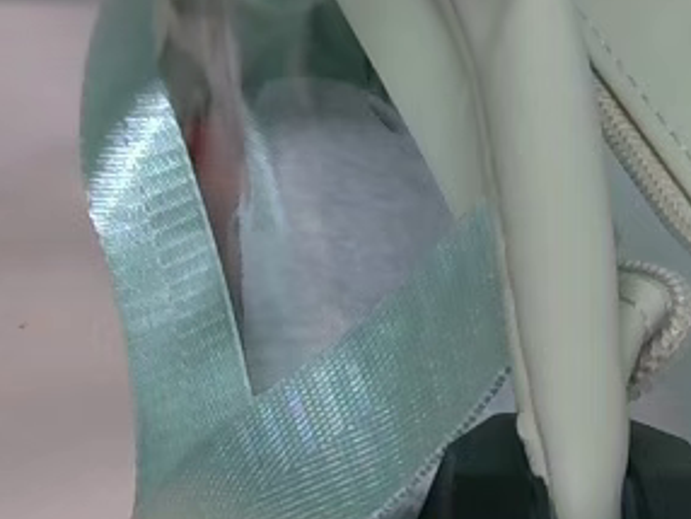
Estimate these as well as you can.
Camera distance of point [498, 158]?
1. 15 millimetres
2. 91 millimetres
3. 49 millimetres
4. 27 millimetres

2. 91 millimetres

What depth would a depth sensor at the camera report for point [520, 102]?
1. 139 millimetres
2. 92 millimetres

2. 92 millimetres

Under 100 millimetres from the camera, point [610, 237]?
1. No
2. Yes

2. Yes

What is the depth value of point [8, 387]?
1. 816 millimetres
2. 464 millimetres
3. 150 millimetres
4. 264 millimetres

4. 264 millimetres

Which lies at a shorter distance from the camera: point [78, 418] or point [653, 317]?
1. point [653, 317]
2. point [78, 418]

1. point [653, 317]

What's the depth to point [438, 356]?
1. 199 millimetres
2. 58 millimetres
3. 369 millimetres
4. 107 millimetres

4. 107 millimetres

